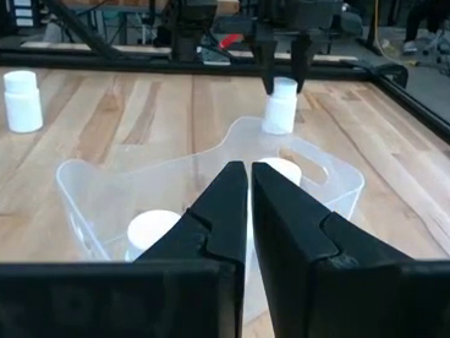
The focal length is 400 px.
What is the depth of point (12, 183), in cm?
40.3
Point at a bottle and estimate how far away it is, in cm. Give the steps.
Position in the image: (21, 92)
Edge pixels: (20, 72), (26, 133)
Apparent size = √((26 - 20)² + (133 - 72)²) = 61 px
True size ≈ 7.7 cm
Distance from the camera = focal length × true size / apparent size = 400 × 7.7 / 61 = 50.5 cm
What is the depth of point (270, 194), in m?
0.085
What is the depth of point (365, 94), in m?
0.720
